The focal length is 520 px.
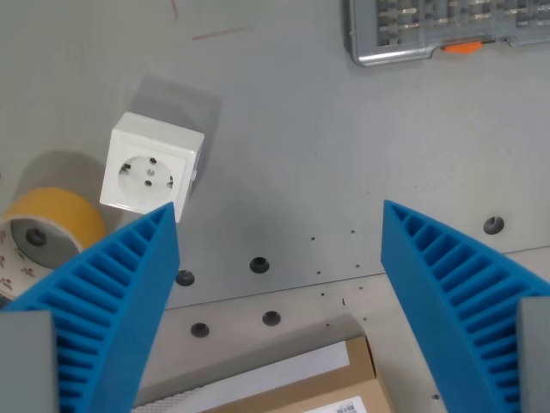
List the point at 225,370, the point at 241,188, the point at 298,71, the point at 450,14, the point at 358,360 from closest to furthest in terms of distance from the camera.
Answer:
the point at 450,14 → the point at 298,71 → the point at 241,188 → the point at 358,360 → the point at 225,370

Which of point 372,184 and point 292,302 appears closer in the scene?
point 372,184

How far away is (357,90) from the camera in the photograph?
0.407 m

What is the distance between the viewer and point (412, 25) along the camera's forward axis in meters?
0.373

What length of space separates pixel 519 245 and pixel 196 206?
29.0 centimetres

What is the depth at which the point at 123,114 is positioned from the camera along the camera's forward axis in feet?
1.348

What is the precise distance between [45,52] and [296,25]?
0.187 metres

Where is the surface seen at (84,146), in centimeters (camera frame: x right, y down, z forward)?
(-15.6, -5.3, 42.2)

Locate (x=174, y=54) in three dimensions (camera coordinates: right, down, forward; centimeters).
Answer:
(-7.8, -11.8, 39.3)

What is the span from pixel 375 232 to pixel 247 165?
0.423ft

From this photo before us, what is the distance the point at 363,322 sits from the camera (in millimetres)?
502

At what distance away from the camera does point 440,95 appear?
41.1 centimetres

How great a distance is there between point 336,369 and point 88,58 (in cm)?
33.6

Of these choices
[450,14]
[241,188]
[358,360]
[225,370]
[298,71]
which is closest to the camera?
[450,14]

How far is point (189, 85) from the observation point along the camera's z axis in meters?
0.403

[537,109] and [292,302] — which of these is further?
[292,302]

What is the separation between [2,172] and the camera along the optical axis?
0.429m

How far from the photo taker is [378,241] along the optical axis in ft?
1.527

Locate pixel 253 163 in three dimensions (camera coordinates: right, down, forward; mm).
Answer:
(-20, -41, 431)

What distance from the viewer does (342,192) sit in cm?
44.4

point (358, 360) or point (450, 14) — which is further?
point (358, 360)

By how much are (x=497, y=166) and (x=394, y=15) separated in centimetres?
15.7

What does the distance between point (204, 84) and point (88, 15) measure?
94 mm
